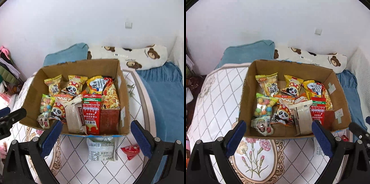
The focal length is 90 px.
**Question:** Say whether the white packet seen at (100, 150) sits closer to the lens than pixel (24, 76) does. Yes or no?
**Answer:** yes

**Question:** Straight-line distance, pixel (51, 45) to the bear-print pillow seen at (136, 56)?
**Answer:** About 122 cm, straight-line.

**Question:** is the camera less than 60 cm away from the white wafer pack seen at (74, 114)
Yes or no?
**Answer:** yes

